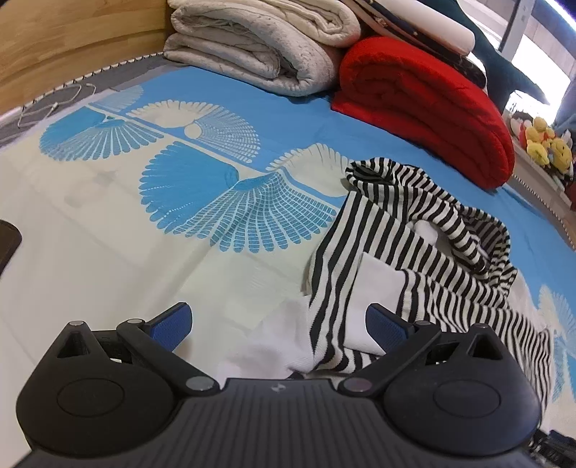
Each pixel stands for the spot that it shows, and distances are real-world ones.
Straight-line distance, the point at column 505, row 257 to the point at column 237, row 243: 41.1 centimeters.
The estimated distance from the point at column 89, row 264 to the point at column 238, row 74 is 63.8 centimeters.
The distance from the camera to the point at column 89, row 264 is 22.2 centimeters.
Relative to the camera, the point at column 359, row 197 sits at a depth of 32.9 centimeters.
